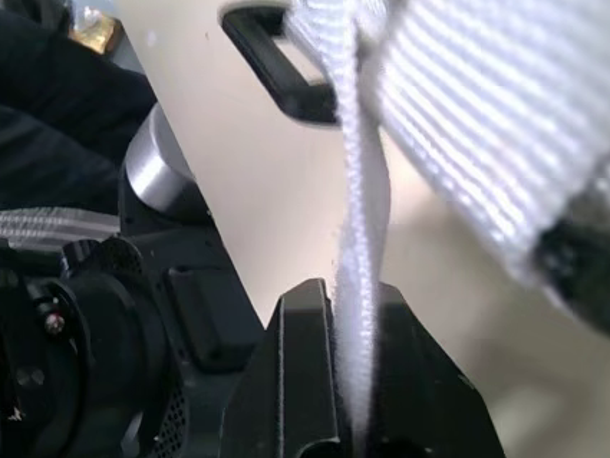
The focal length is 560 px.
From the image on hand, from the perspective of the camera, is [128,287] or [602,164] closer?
[602,164]

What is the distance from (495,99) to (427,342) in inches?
1.36

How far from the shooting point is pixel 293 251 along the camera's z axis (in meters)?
0.144

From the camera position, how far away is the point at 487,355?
4.22 inches

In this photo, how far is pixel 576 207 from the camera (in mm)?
65

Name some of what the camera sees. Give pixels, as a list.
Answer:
- loose strap (355, 188)

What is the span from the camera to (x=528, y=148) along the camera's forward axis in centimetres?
6.2

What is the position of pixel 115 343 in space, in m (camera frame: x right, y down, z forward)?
(-0.078, 0.048, 0.226)

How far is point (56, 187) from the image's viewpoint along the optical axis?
27.28 inches

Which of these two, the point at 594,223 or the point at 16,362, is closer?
the point at 594,223

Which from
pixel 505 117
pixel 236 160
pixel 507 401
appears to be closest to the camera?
pixel 505 117

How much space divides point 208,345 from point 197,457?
0.048 metres

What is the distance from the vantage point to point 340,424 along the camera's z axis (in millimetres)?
65

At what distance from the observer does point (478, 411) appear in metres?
0.068

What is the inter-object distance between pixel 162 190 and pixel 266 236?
8.16 inches

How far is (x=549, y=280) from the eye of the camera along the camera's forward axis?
64mm

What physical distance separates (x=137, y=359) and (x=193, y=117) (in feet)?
0.361

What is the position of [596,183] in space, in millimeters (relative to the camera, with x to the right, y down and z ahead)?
(34, -5, 64)
